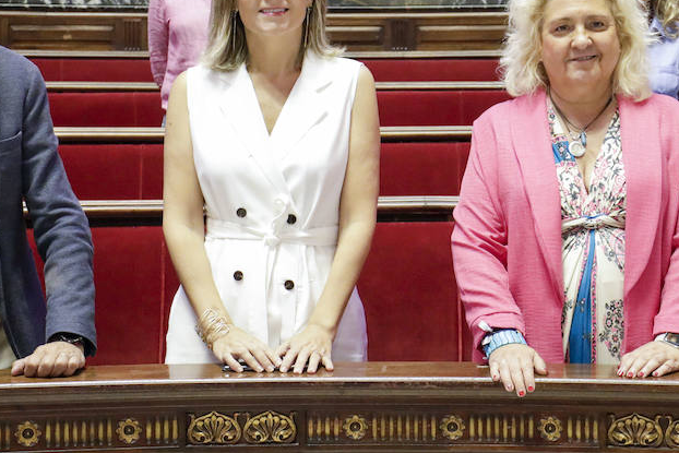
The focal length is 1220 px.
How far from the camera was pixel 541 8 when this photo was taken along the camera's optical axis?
5.65ft

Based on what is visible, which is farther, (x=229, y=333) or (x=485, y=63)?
(x=485, y=63)

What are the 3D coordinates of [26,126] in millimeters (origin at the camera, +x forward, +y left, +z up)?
(1717, 435, 141)

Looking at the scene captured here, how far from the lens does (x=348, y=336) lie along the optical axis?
1826 millimetres

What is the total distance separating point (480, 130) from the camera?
1734 millimetres

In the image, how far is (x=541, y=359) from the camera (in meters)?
1.49

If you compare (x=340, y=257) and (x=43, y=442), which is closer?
(x=43, y=442)

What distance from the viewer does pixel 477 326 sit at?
158 centimetres

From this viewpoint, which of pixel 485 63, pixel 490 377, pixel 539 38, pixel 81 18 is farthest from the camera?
pixel 81 18

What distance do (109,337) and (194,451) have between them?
85 cm

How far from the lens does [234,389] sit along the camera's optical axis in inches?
57.6

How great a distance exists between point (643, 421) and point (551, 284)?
297 millimetres

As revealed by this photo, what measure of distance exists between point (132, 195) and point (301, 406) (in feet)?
5.02

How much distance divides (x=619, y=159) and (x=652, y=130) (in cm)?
6

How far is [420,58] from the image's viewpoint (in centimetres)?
429

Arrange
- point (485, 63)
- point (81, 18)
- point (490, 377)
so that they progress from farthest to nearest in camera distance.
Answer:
point (81, 18) → point (485, 63) → point (490, 377)

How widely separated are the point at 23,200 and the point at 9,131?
111mm

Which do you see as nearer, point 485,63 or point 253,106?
point 253,106

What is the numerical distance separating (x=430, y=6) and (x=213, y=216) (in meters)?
3.56

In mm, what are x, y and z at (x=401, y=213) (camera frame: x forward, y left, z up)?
(2303, -117, 25)

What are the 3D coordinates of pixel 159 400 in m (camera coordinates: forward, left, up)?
(1.45, 0.21, -0.20)

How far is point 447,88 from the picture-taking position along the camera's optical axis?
11.7 ft

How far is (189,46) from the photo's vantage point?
2.90 metres
